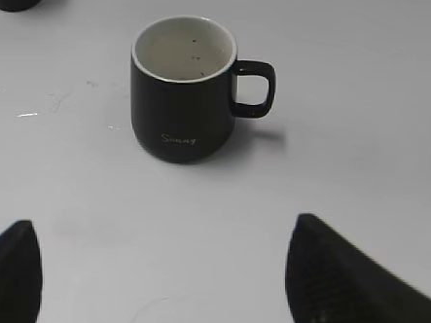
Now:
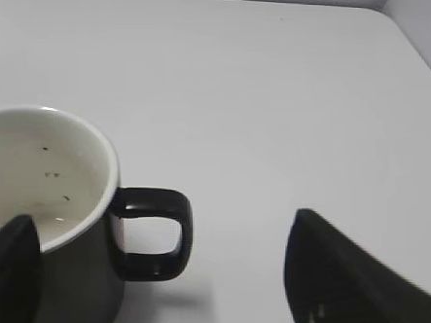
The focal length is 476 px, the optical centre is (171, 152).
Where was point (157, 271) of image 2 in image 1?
[253, 113]
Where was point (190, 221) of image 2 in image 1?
[274, 80]
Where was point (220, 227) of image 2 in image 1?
[294, 101]
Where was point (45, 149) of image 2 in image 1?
[194, 41]
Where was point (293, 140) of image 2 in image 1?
[355, 51]
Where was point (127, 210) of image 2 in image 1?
[240, 71]
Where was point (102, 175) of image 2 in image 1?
[227, 54]
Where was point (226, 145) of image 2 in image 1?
[305, 52]
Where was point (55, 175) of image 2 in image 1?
[197, 58]
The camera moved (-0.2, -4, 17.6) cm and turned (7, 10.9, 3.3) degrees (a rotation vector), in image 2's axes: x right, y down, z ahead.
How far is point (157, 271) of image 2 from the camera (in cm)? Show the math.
In image 1: (253, 113)
Lens distortion: small
Corrected for the turn = (253, 113) rotated by (-7, -10.9, -3.3) degrees = (161, 170)
Disparity in y = 170 − 271 = -101 px
Pixels from centre = 170 − 152 = 18 px
Depth = (focal length × move down − pixels from centre × move ahead) / disparity = (476 × (-4) − 18 × 17.6) / (-101) = (-1904 − 316.8) / (-101) = -2220.8 / (-101) = 22.0 cm
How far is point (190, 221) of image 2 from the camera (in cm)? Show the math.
In image 1: (274, 80)
Lens distortion: small
Corrected for the turn = (274, 80) rotated by (-7, -10.9, -3.3) degrees = (179, 137)
Disparity in y = 137 − 221 = -84 px
Pixels from centre = 137 − 152 = -15 px
Depth = (focal length × move down − pixels from centre × move ahead) / disparity = (476 × (-4) − (-15) × 17.6) / (-84) = (-1904 − (-264)) / (-84) = -1640 / (-84) = 19.5 cm
